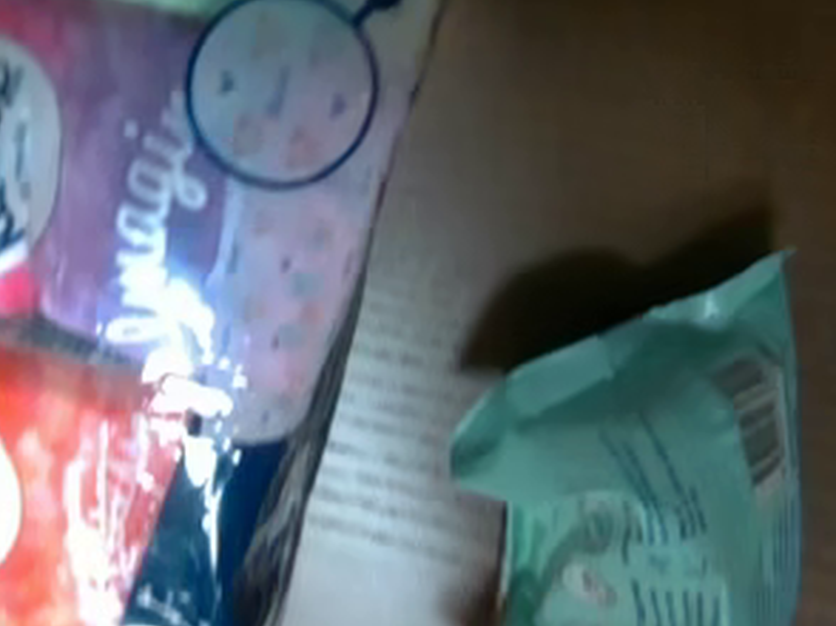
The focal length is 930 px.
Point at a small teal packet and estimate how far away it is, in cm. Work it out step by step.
Location: (629, 442)
Opposite edges: (508, 533), (798, 537)
Apparent size = sqrt((798 - 508)^2 + (537 - 533)^2) = 290 px
True size ≈ 5.7 cm
Distance = focal length * true size / apparent size = 930 * 5.7 / 290 = 18.3 cm
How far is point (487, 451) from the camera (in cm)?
17.9
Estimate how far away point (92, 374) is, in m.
0.15
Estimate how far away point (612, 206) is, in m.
0.19
